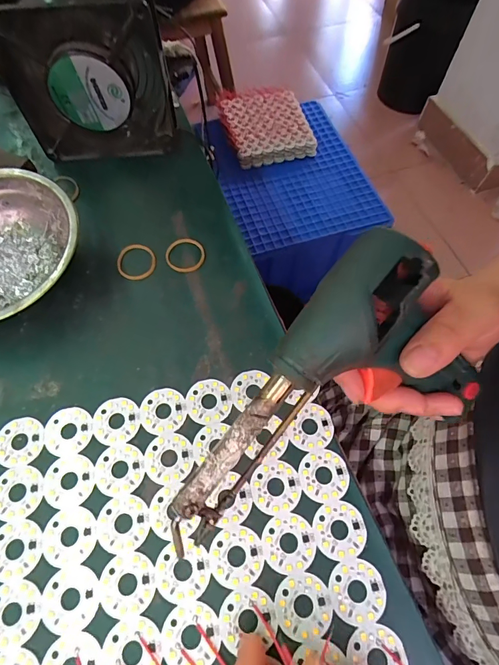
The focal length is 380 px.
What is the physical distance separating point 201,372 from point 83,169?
23.6 centimetres

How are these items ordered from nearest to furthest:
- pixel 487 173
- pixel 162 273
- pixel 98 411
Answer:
pixel 98 411
pixel 162 273
pixel 487 173

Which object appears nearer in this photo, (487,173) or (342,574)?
(342,574)

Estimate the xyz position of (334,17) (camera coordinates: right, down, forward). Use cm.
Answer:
(38.6, -143.4, 172.4)

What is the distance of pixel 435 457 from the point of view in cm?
29.9

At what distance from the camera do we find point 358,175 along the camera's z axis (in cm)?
101.7

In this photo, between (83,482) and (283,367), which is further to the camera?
(83,482)

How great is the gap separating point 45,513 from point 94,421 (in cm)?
5.8

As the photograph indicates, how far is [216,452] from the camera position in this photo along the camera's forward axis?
0.184 metres

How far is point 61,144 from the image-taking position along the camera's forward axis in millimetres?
344

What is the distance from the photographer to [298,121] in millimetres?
1050

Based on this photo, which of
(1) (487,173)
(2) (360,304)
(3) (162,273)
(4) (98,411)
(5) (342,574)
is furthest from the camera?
(1) (487,173)

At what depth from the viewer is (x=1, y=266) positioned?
0.975 ft

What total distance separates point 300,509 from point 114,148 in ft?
1.125

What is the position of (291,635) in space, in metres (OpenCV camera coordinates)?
(0.022, 0.160, 0.200)

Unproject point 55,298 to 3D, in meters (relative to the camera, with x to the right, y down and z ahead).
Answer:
(-0.150, -0.026, 0.292)

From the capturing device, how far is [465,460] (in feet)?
0.937

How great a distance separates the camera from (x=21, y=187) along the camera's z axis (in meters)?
0.293

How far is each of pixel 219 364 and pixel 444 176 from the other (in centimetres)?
149.9

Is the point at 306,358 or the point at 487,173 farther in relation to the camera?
the point at 487,173

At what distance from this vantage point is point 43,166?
35.6 cm

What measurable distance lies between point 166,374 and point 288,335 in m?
0.113

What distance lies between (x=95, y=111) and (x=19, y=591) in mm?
343
